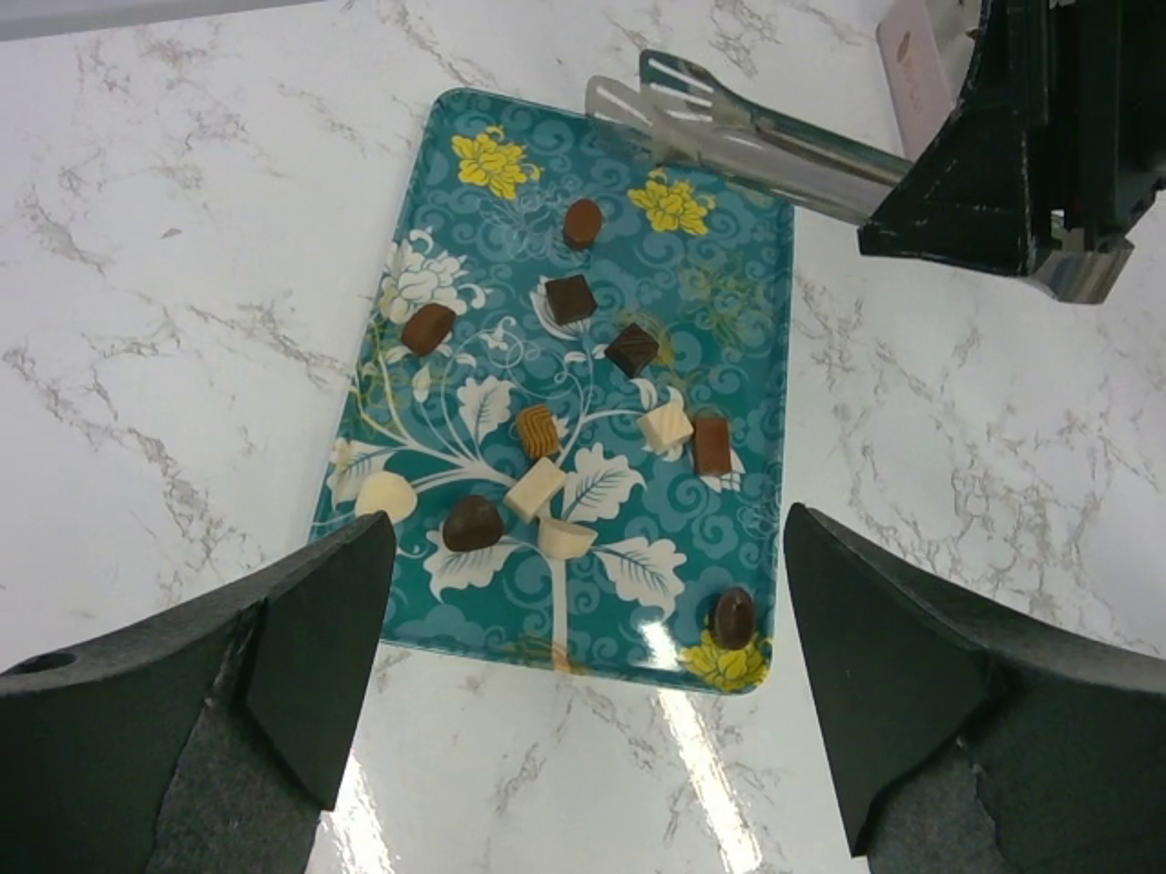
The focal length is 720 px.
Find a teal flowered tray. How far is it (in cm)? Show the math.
Position in the image: (689, 259)
Edges: (361, 353), (783, 429)
Size in pixels = √((783 - 361)² + (429 - 353)²) = 429 px
True size ≈ 26.8 cm
Distance = focal length · true size / size in pixels = 720 · 26.8 / 429 = 45.0 cm
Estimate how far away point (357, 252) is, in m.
0.46
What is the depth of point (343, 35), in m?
0.52
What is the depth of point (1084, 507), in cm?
49.5
